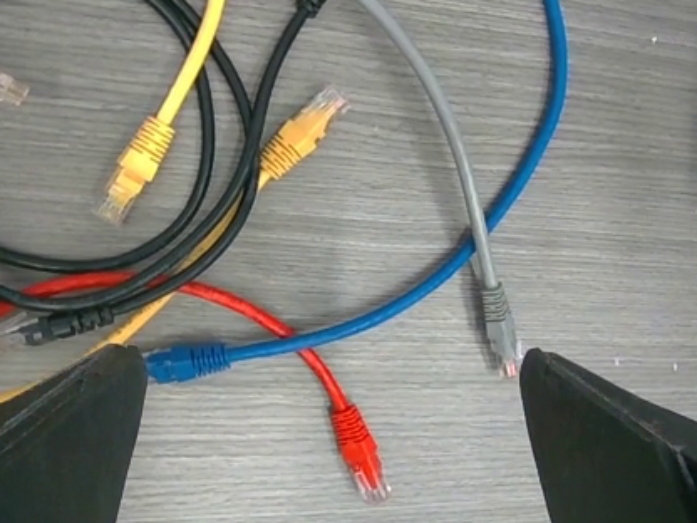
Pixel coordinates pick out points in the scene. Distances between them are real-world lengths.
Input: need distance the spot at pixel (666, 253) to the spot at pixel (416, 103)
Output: About 14.6 centimetres.
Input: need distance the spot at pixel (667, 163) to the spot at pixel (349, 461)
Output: About 20.8 centimetres.
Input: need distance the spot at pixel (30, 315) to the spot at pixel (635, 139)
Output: About 27.5 centimetres.
